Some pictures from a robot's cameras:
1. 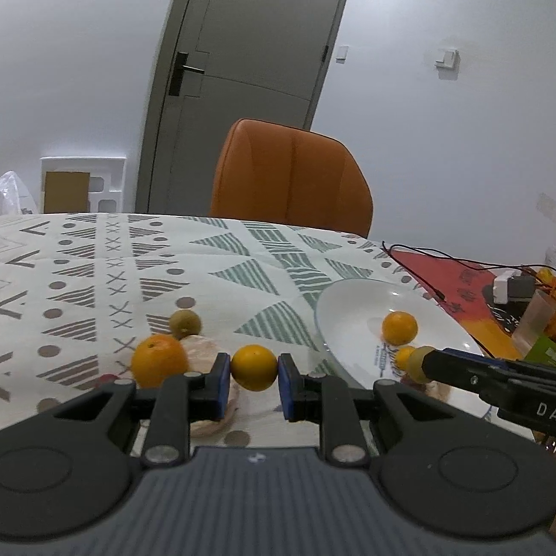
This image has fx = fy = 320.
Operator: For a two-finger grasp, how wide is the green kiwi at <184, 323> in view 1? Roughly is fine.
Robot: Roughly 3 cm
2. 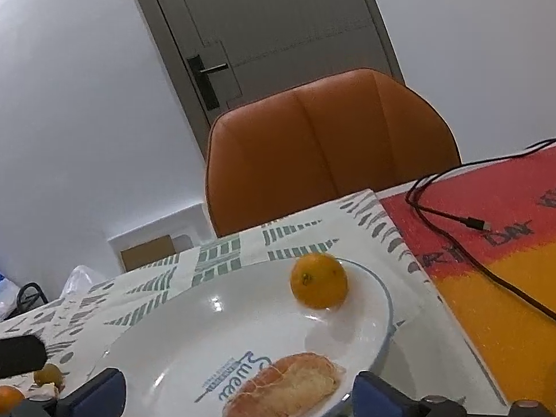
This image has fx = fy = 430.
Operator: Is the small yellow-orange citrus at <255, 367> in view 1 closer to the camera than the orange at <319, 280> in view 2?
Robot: Yes
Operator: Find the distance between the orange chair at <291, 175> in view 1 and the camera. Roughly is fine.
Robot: Roughly 80 cm
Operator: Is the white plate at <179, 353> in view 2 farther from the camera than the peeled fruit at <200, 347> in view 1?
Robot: Yes
